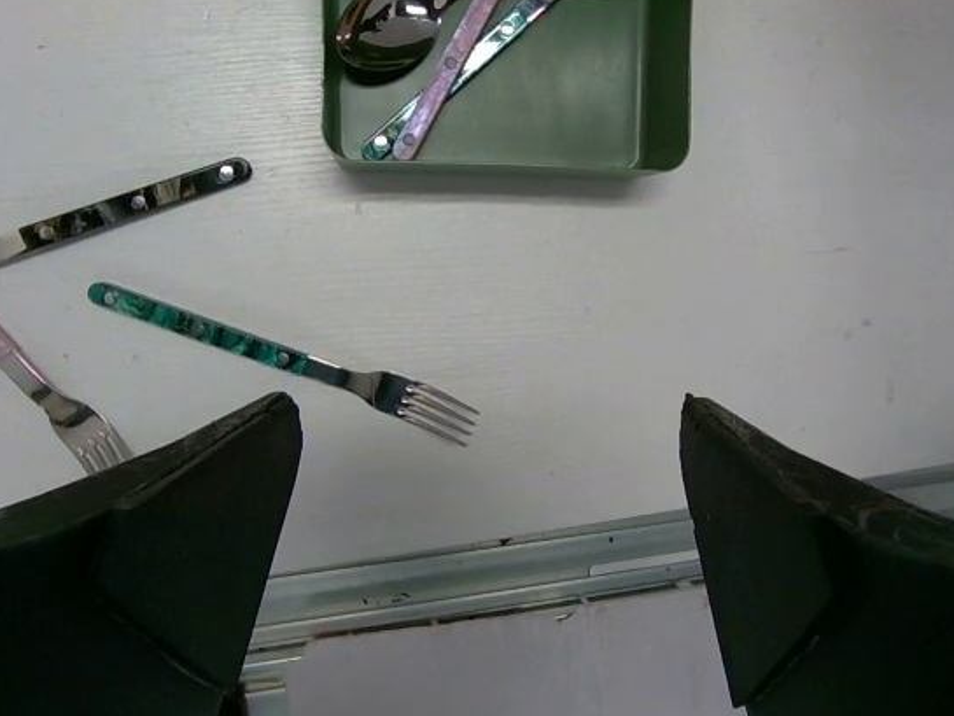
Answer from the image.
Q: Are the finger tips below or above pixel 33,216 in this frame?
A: below
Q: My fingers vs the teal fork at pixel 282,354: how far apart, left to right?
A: 12.1 cm left
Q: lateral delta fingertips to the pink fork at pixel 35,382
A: 24.6 cm left
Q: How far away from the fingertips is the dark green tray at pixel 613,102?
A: approx. 29.8 cm
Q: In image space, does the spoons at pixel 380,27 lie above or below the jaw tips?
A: above
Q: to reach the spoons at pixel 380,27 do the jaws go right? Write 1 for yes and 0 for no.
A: 0
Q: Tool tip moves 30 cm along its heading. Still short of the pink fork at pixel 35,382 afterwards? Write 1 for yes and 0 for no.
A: 0
